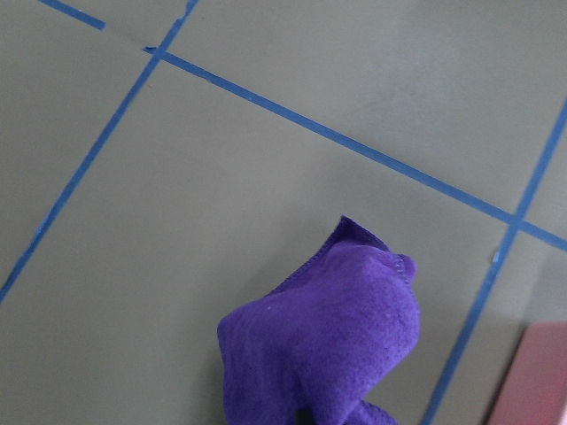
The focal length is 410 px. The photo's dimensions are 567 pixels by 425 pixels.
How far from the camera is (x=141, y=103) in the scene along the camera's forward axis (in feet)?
1.406

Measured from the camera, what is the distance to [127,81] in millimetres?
434

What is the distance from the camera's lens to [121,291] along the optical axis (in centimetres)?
38.5

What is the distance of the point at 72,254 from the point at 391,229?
1.014 ft

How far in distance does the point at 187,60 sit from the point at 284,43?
0.346 ft

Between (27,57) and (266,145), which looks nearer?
(266,145)

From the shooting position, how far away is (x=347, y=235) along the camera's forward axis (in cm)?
38.3

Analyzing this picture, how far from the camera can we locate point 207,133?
419 millimetres

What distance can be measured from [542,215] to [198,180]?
1.097 feet

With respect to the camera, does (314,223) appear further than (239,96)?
No

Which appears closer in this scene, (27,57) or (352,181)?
(352,181)

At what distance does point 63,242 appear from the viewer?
1.314ft

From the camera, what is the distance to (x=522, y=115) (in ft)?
1.346

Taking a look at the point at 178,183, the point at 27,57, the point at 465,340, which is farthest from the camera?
the point at 27,57

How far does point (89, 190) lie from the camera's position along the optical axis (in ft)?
1.347

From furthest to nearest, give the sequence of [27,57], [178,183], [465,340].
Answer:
1. [27,57]
2. [178,183]
3. [465,340]

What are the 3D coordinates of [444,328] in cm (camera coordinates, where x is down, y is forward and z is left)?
(10.7, 37.3, -14.5)

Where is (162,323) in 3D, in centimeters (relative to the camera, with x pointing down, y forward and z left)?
(10.3, 37.6, 11.2)

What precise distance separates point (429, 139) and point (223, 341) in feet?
0.898

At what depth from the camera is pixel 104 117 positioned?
42.7 cm

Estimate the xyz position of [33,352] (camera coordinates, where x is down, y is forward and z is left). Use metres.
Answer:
(0.132, 0.381, 0.234)

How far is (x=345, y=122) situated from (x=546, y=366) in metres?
0.271

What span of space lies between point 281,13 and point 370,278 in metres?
0.321
